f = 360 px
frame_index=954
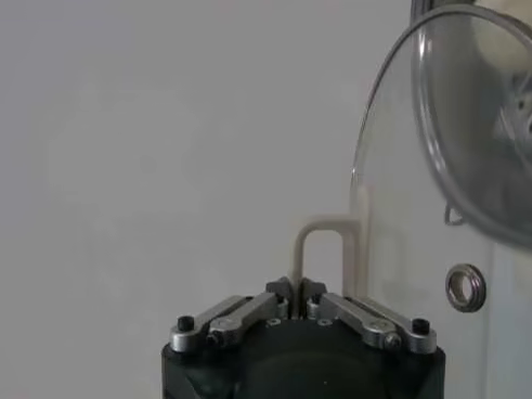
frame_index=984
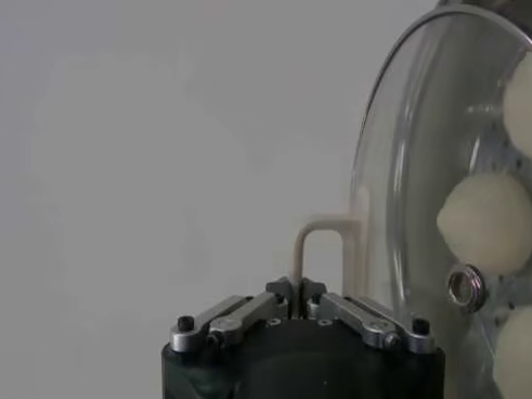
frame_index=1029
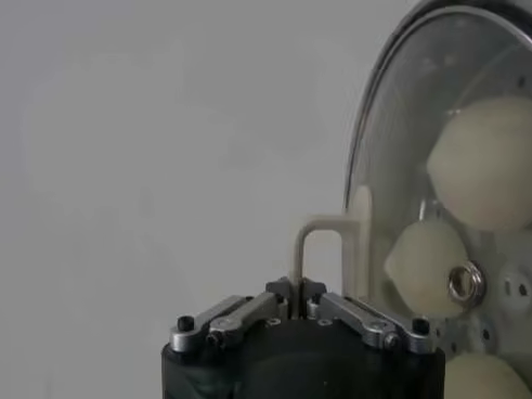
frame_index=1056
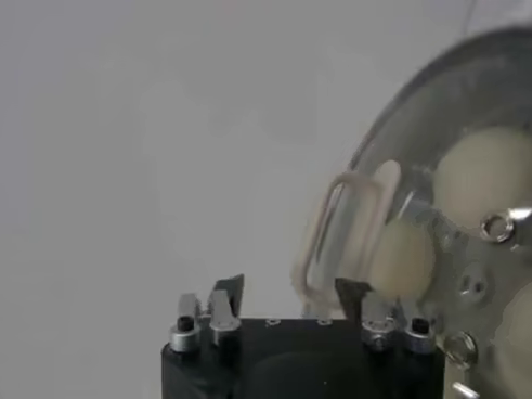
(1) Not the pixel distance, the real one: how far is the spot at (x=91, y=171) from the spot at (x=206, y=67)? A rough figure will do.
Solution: Around 217 mm
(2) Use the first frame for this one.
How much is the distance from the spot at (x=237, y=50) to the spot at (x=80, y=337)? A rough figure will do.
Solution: Around 470 mm
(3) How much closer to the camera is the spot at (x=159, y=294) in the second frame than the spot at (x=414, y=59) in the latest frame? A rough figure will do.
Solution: 101 mm
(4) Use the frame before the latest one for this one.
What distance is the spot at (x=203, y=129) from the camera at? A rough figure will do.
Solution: Around 515 mm
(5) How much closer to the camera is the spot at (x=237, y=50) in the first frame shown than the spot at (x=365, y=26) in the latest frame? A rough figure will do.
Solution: 104 mm
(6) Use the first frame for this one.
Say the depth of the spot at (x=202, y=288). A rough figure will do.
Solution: Around 521 mm
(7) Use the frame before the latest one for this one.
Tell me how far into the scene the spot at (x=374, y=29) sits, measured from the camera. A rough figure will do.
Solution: Around 531 mm
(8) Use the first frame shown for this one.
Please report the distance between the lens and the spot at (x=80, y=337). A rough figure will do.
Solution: Around 527 mm
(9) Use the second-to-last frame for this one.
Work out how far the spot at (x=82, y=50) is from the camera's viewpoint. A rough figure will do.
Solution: Around 506 mm
